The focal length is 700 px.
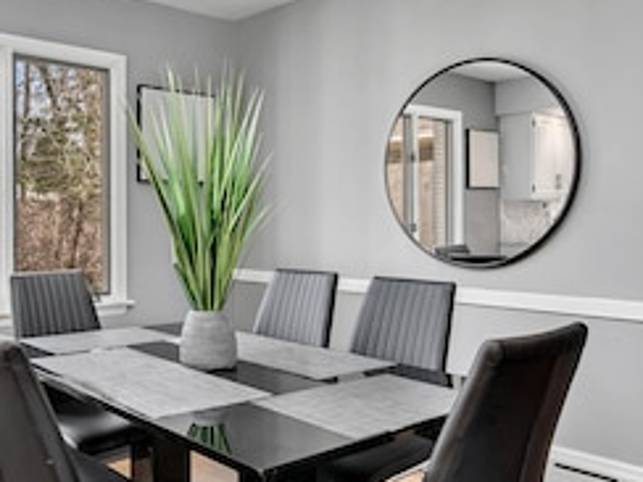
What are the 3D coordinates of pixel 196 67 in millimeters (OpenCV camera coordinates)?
(-839, -1144, 4441)

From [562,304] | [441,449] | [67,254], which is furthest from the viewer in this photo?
[67,254]

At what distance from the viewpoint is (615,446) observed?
10.0 feet

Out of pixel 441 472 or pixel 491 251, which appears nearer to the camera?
pixel 441 472

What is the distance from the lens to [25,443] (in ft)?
4.25

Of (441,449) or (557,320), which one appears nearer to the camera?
(441,449)

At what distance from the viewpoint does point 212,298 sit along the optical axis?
226 cm

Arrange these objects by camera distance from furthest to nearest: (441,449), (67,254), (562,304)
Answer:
(67,254)
(562,304)
(441,449)

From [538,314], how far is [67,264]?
2493 millimetres

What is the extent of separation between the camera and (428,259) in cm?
371

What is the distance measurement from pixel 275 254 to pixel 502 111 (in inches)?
68.5

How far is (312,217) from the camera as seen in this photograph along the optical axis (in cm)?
430

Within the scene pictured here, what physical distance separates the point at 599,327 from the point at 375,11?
2.00 metres

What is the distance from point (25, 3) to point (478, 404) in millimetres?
3277

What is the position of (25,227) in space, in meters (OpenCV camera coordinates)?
(-1.63, -0.08, 3.63)

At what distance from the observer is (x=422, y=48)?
3698 mm

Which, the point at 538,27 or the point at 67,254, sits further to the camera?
the point at 67,254

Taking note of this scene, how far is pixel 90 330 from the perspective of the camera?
3.06 m

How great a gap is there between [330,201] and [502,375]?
2.90 meters

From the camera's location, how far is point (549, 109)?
10.6ft

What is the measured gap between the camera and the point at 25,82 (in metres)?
3.61

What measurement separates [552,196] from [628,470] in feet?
3.77

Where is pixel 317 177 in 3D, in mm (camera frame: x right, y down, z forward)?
(-52, -394, 4260)
